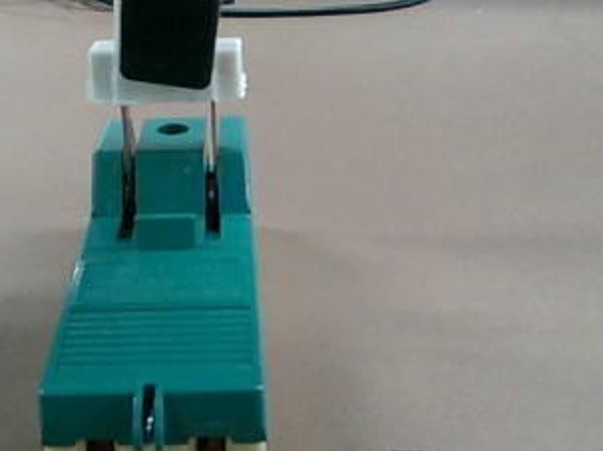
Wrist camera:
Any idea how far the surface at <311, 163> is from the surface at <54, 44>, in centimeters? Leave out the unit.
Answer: 23.5
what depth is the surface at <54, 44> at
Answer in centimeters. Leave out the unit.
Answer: 46.4
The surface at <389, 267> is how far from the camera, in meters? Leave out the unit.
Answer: 0.241
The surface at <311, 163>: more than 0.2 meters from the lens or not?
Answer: Yes
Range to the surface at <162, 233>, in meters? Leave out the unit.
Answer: 0.185
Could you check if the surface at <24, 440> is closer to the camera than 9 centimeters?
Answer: No
